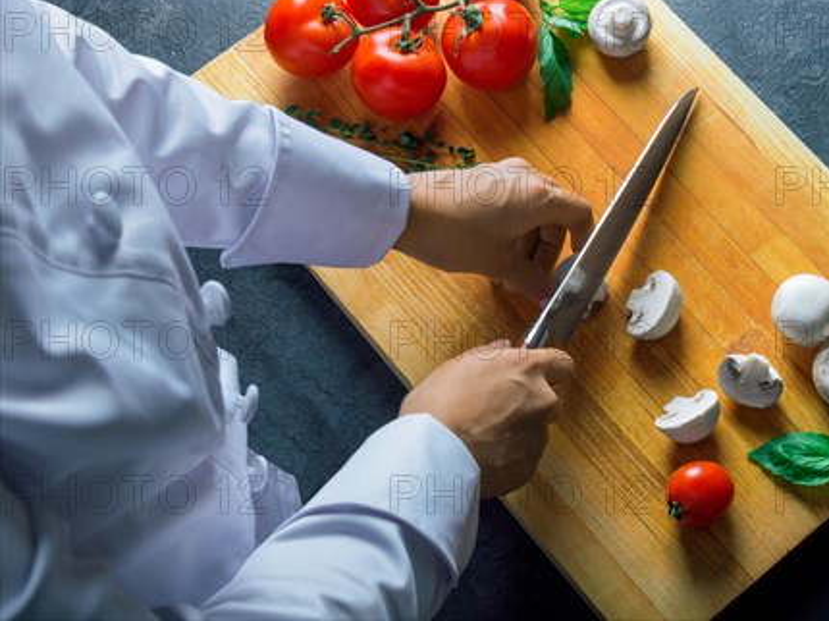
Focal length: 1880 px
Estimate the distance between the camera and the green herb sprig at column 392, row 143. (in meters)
1.32 metres
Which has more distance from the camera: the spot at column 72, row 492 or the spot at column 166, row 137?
the spot at column 166, row 137
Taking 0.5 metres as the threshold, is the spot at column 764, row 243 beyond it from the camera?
yep
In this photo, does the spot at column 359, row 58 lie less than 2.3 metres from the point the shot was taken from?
yep
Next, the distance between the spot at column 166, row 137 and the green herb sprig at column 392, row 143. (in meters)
0.23 metres
